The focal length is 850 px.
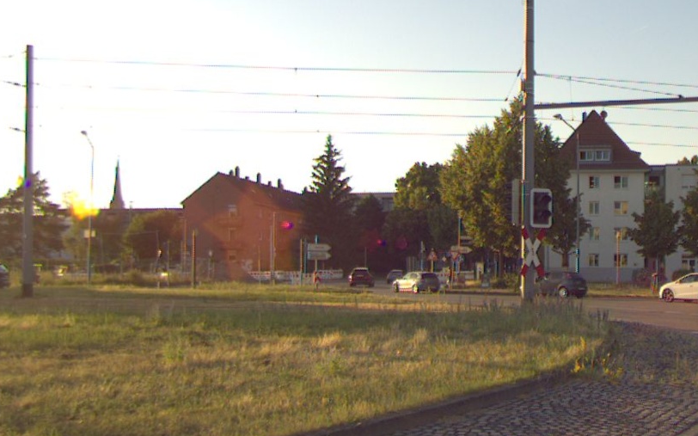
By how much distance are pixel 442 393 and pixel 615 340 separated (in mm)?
6298

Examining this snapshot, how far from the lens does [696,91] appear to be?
72.7 feet

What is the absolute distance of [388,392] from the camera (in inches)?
300

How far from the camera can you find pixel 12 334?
12206 mm

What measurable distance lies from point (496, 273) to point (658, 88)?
145 feet

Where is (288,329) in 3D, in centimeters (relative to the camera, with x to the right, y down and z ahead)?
(-86, 162, 1290)

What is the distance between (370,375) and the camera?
8.52 m

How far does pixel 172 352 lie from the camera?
410 inches

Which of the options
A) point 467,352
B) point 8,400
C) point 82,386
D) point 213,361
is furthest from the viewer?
point 467,352

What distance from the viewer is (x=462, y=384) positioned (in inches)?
315

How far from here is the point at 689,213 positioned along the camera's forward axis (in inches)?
2182

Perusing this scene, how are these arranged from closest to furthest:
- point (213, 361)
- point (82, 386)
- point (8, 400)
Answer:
point (8, 400) → point (82, 386) → point (213, 361)

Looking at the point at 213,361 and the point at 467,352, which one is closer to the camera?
the point at 213,361

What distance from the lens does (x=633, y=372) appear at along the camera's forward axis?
31.1 ft

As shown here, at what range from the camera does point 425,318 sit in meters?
14.6

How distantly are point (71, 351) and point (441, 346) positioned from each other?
14.4 feet

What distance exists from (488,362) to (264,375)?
100 inches

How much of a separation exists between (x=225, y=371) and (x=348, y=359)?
165cm

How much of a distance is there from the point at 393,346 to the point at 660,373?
11.5 ft

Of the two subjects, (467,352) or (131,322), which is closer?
(467,352)

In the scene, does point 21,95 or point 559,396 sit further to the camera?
point 21,95

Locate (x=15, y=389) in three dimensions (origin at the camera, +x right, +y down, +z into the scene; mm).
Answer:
(-2827, 1430, 7828)

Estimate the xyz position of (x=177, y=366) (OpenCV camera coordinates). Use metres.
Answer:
(-1.76, 1.51, 9.26)
